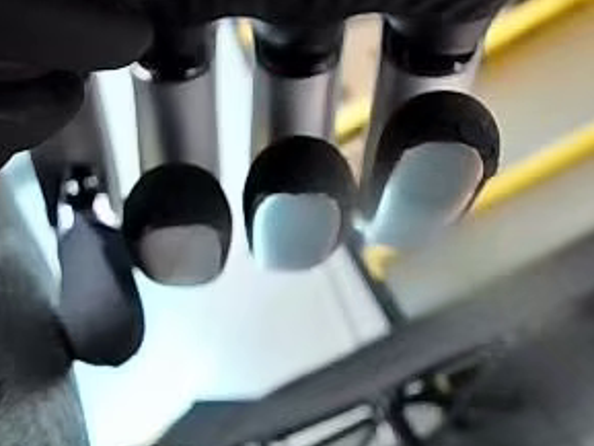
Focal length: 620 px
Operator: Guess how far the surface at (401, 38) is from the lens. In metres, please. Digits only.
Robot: 0.106
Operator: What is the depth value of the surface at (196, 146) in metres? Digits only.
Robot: 0.119
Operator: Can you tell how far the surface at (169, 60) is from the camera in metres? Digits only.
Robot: 0.107
